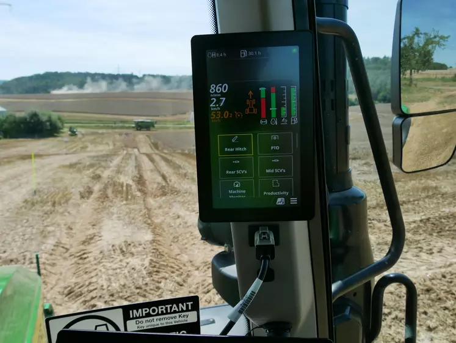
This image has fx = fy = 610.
At full length, the electrical connector plug at 264,243 measures close to 0.038 m.
Relative to the camera, the black power cable at 247,296 sits at a depth of 0.744 m.
